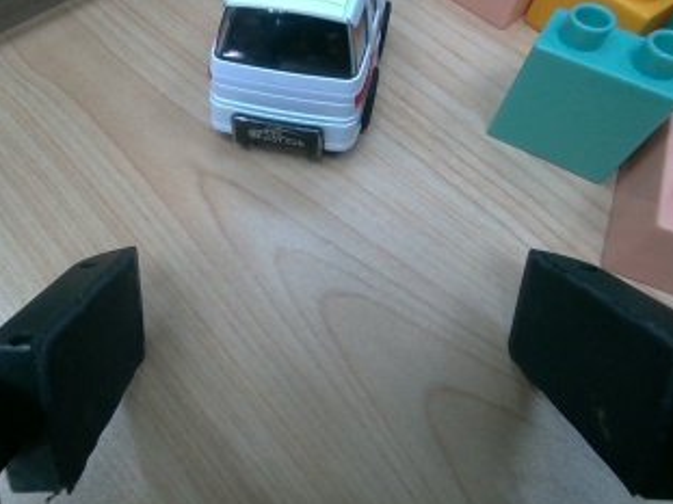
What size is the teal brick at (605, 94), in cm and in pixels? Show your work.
Actual size ~ 3.1 cm
Endpoints: (529, 56), (661, 122)
Size in the image = sqrt((661 - 529)**2 + (122 - 56)**2) = 148 px
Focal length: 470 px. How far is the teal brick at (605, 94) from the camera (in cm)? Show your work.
Depth = focal length * actual size / size in the image = 470 * 3.1 / 148 = 9.8 cm
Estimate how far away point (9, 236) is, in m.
0.114
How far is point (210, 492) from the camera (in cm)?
8.8
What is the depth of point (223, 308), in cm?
10.6
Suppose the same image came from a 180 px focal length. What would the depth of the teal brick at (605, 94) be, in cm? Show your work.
Depth = focal length * actual size / size in the image = 180 * 3.1 / 148 = 3.8 cm
